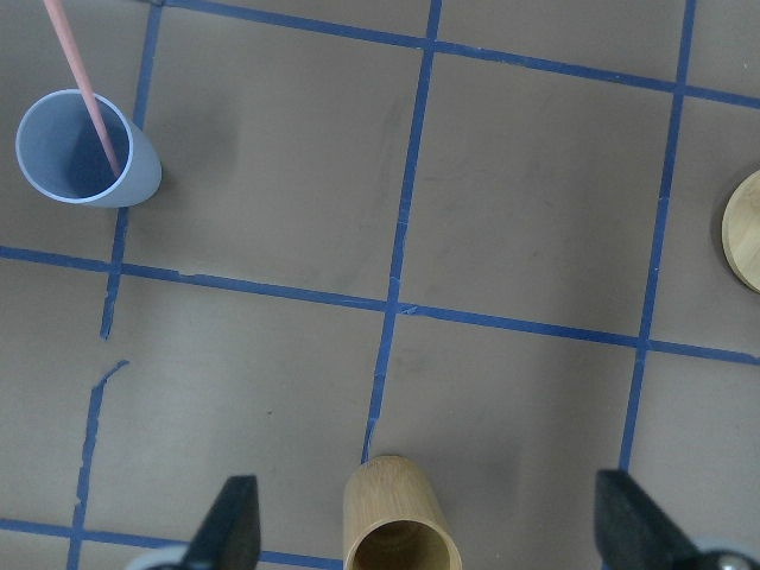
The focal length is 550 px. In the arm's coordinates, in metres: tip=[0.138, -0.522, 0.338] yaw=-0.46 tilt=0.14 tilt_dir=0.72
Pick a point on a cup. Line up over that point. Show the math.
Cup: pixel (89, 153)
Where the gripper would land: (377, 364)
Offset right in the picture ≈ -0.237 m
Offset up in the picture ≈ 0.184 m
Picture right, in the arm's axes = (cos(yaw), sin(yaw)) = (cos(-0.46), sin(-0.46)) = (0.896, -0.444)
Picture up, in the arm's axes = (-sin(yaw), cos(yaw)) = (0.444, 0.896)
Move = offset right × picture right + offset up × picture up = -0.237 × (0.896, -0.444) + 0.184 × (0.444, 0.896) = (-0.131, 0.270) m
Goal = tip + move = (0.138, -0.522) + (-0.131, 0.270) = (0.007, -0.252) m
Distance to move = √((-0.131)² + 0.270²) = 0.300 m
Lined up to begin with (within 0.02 m)? 0.300 ≥ 0.02, so no
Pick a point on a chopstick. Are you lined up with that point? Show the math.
Chopstick: pixel (83, 83)
Where the gripper would land: (377, 364)
Offset right in the picture ≈ -0.195 m
Offset up in the picture ≈ 0.202 m
Picture right, in the arm's axes = (cos(yaw), sin(yaw)) = (cos(-0.46), sin(-0.46)) = (0.896, -0.444)
Picture up, in the arm's axes = (-sin(yaw), cos(yaw)) = (0.444, 0.896)
Move = offset right × picture right + offset up × picture up = -0.195 × (0.896, -0.444) + 0.202 × (0.444, 0.896) = (-0.085, 0.268) m
Goal = tip + move = (0.138, -0.522) + (-0.085, 0.268) = (0.053, -0.254) m
Distance to move = √((-0.085)² + 0.268²) = 0.281 m
Lined up (within 0.02 m)? 0.281 ≥ 0.02, so no
